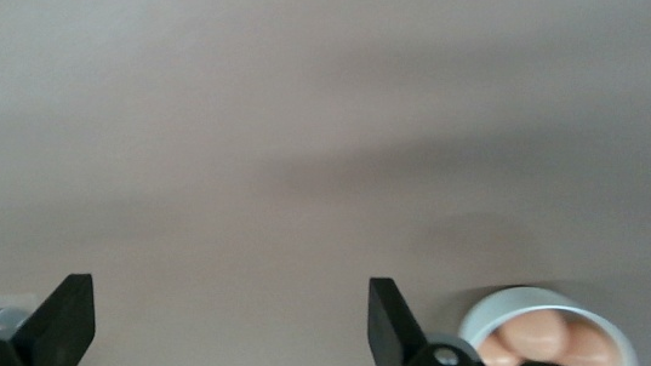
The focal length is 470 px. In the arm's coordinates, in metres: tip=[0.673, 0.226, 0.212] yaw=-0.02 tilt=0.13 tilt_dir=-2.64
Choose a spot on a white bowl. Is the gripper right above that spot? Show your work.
White bowl: at (507, 303)
Where the gripper would land: (280, 142)
Error right in the picture ≈ 0.175 m
Error up in the picture ≈ -0.120 m
Picture right, in the arm's axes = (cos(yaw), sin(yaw)) = (cos(-0.02), sin(-0.02)) = (1.000, -0.020)
Picture up, in the arm's axes = (-sin(yaw), cos(yaw)) = (0.020, 1.000)
Move = error right × picture right + error up × picture up = 0.175 × (1.000, -0.020) + (-0.120) × (0.020, 1.000) = (0.173, -0.123) m
Goal = tip + move = (0.673, 0.226) + (0.173, -0.123) = (0.846, 0.103) m
Length of the move = √(0.173² + (-0.123)²) = 0.212 m
Lined up (within 0.02 m)? 0.212 ≥ 0.02, so no
